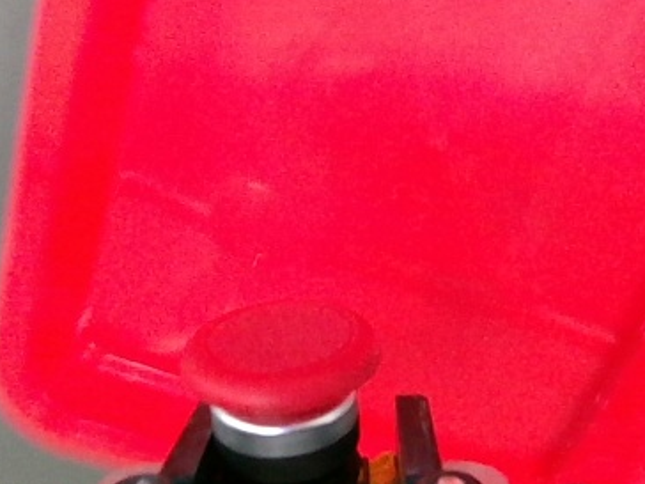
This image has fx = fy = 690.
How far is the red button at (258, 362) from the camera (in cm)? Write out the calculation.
Real size ≈ 3.6 cm
Edge pixels: (183, 362), (378, 362)
Size in the image = 378 - 183 = 195 px
Distance = focal length · real size / size in the image = 690 · 3.6 / 195 = 12.7 cm
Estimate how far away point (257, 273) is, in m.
0.27
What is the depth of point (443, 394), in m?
0.29
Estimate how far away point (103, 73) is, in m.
0.23
